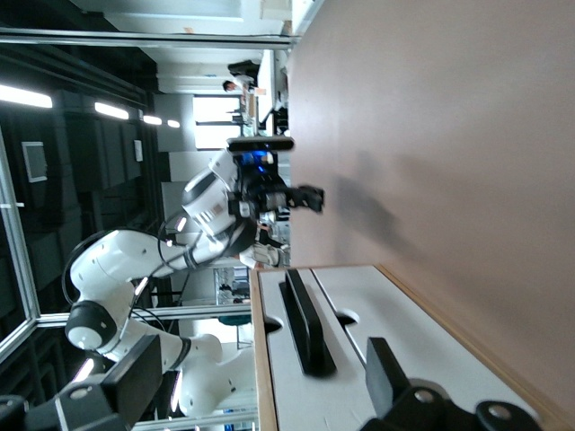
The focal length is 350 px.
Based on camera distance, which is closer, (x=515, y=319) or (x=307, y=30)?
(x=515, y=319)

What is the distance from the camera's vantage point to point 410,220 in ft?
1.493

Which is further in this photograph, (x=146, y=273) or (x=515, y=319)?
(x=146, y=273)

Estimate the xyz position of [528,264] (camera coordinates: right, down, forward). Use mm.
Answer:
(182, 36, 263)

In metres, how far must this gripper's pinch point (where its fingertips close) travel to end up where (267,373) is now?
0.139

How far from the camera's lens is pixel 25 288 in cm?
148.5

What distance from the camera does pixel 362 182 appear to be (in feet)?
2.068

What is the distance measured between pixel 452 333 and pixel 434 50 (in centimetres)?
30.1

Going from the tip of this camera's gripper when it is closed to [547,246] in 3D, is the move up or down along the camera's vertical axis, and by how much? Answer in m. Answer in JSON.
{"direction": "up", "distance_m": 0.039}

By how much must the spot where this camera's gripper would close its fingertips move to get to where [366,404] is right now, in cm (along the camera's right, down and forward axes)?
(6.5, 7.4, 8.2)

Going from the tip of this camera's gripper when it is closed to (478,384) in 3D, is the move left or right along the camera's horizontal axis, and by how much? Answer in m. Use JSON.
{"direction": "right", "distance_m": 0.154}

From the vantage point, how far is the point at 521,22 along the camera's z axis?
0.257 m

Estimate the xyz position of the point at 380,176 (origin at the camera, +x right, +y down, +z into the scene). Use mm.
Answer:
(143, -64, 548)

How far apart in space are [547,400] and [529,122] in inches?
7.91

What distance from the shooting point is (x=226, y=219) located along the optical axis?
0.610m

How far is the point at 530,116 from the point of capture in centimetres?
25.3

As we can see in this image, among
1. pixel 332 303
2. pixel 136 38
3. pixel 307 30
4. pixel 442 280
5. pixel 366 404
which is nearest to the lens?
pixel 366 404

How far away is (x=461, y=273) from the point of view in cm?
34.9

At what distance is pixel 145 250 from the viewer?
0.735 meters

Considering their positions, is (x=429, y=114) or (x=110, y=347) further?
(x=110, y=347)

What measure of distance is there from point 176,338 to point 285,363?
74.8cm

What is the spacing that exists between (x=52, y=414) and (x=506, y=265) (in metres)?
0.311

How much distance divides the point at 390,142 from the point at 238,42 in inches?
43.34

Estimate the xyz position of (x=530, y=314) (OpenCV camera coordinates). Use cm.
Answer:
(18.4, 7.5, 26.4)

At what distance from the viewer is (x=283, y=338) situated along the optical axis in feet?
1.114

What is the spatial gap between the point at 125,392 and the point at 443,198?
351 mm

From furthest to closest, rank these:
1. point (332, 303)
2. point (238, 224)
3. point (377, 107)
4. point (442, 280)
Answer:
1. point (238, 224)
2. point (377, 107)
3. point (332, 303)
4. point (442, 280)
